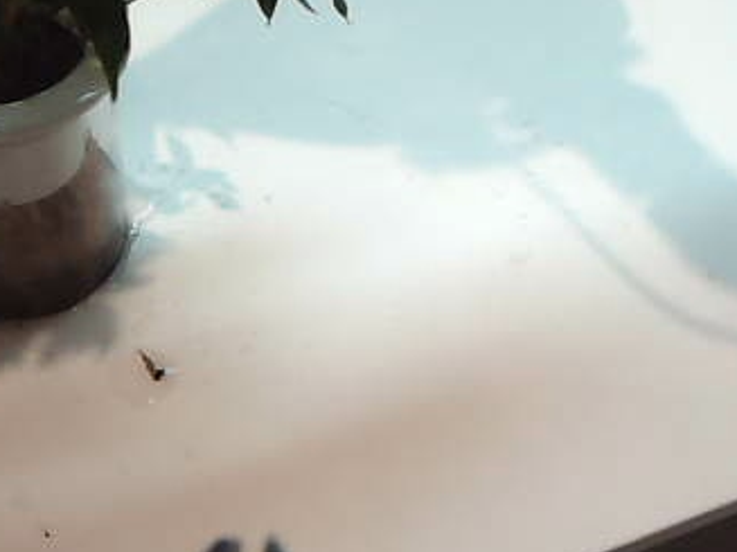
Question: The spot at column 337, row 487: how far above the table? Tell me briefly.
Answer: It's 0.0 centimeters up.

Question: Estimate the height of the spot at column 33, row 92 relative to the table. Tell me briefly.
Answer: It's 13.0 centimeters up.

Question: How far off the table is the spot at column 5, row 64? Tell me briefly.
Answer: It's 13.7 centimeters up.

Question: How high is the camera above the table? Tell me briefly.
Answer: It's 43.0 centimeters up.

